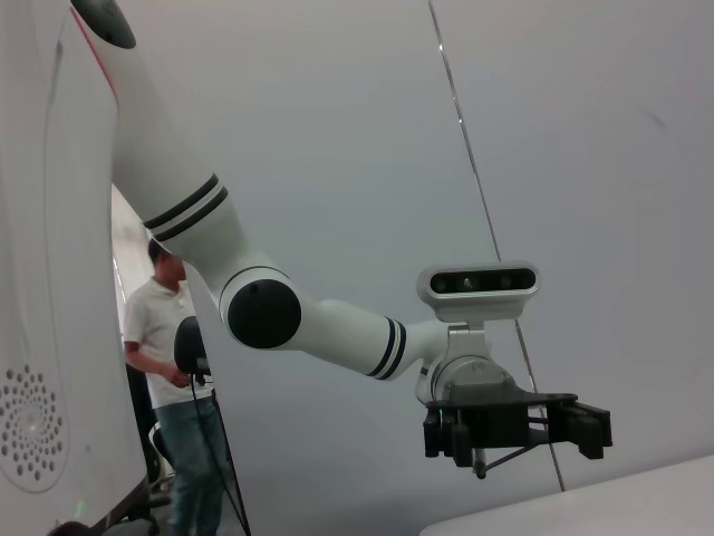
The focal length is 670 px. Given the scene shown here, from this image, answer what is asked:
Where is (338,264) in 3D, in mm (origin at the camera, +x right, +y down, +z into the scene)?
(-33, -7, 864)

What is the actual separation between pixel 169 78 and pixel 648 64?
0.60 metres

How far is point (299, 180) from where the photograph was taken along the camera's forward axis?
2.836 feet

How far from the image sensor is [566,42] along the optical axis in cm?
85.8

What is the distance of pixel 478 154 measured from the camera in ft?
2.83

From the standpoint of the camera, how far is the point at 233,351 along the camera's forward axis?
885mm

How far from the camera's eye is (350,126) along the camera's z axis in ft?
2.83

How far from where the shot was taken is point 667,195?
859 mm

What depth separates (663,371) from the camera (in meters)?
0.86

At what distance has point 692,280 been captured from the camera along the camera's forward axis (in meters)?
0.86

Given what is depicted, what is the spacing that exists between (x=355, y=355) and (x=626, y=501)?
1.431 ft

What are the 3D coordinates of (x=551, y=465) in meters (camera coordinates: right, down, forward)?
(0.242, 0.253, 0.880)

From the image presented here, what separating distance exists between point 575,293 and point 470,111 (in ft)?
0.88

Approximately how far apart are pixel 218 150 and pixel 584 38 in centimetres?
48.3

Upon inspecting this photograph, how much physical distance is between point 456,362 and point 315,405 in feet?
1.25

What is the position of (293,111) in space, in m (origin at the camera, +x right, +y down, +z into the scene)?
(-0.090, -0.202, 0.864)

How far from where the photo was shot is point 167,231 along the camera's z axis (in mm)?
540

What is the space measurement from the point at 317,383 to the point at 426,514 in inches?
8.66
